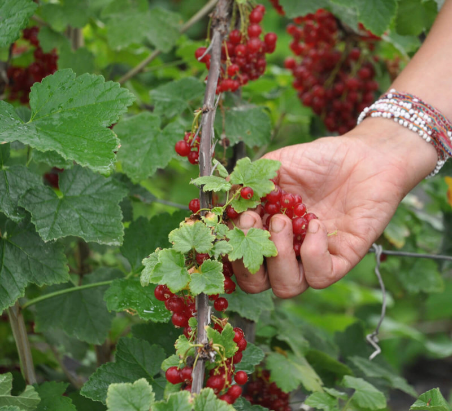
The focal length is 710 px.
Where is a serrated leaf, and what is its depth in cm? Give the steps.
Location: (78, 207)
Edges: (19, 204), (120, 210)
Apparent size = sqrt((120 - 19)**2 + (210 - 204)**2) = 101 px
Actual size ~ 6.3 cm
Distance from the camera = focal length * actual size / apparent size = 710 * 6.3 / 101 = 44.3 cm
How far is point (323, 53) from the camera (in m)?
0.651
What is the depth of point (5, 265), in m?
0.431
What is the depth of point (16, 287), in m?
0.425
